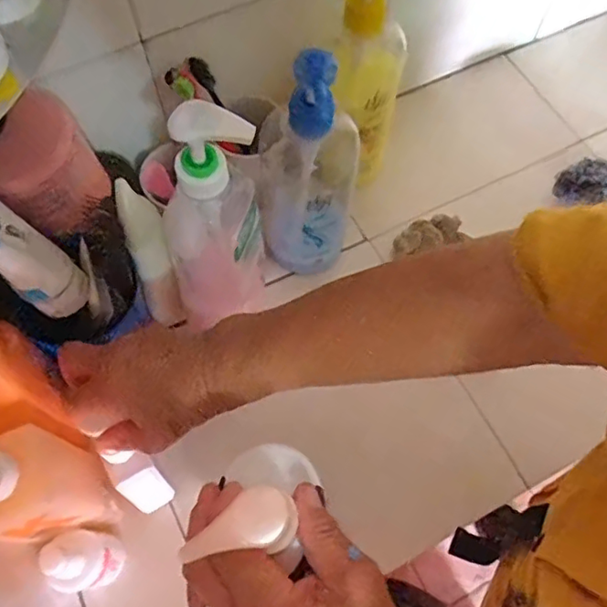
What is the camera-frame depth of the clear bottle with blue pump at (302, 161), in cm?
52.2
